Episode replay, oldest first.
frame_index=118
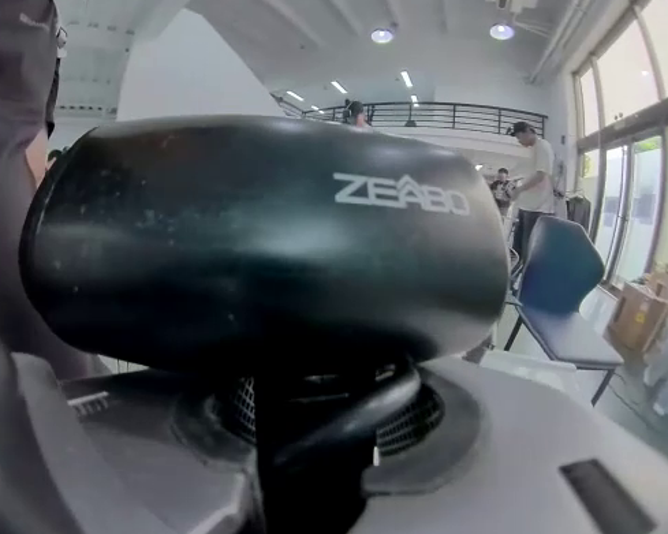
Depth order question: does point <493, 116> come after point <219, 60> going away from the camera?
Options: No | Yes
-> Yes
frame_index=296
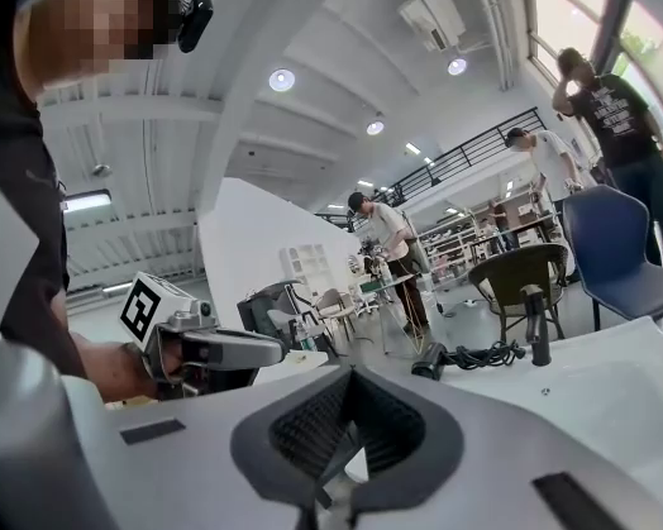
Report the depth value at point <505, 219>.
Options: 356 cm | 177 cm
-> 356 cm
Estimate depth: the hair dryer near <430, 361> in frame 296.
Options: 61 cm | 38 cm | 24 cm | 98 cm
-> 38 cm
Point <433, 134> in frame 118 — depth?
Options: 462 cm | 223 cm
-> 462 cm
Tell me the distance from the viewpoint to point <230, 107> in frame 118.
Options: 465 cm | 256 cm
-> 256 cm
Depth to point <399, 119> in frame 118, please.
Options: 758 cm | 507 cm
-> 507 cm
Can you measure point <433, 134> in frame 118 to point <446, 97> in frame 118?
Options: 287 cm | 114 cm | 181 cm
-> 114 cm
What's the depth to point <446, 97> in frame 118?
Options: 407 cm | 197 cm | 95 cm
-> 407 cm
